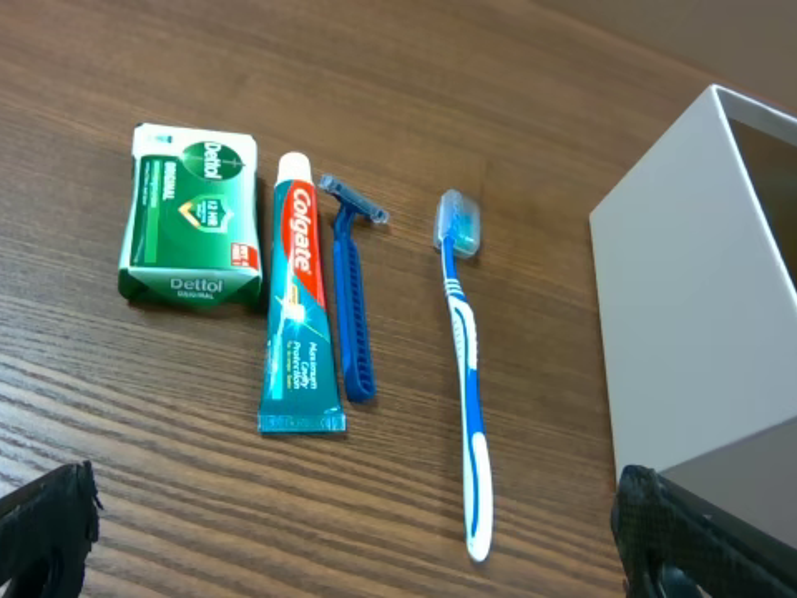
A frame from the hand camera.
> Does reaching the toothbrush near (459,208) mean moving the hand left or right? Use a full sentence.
Relative to the end effector, the toothbrush near (459,208) falls on the right.
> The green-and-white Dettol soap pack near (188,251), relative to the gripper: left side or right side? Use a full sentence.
Horizontally, the green-and-white Dettol soap pack near (188,251) is offset from the gripper to the left.
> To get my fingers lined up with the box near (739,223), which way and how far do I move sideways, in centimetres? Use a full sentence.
In the left-right direction, the box near (739,223) is displaced from the claw by 15.5 centimetres right.
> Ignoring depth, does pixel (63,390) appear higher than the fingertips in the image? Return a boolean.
True.
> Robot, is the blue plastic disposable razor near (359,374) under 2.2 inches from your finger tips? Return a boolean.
false
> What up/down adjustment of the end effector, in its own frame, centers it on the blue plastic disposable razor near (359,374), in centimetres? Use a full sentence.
The up/down move of the end effector in its own frame that lines it up with the blue plastic disposable razor near (359,374) is 5.7 centimetres down.
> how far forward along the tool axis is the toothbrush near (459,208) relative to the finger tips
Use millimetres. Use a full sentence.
Moving straight along its axis, the tool tip reaches the level of the toothbrush near (459,208) after 220 millimetres.
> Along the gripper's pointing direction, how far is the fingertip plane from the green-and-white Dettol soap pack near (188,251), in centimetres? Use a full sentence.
Only counting the approach direction, the green-and-white Dettol soap pack near (188,251) is forward of the fingertip plane by 13.1 centimetres.
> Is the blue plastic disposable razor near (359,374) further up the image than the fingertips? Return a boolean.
True.
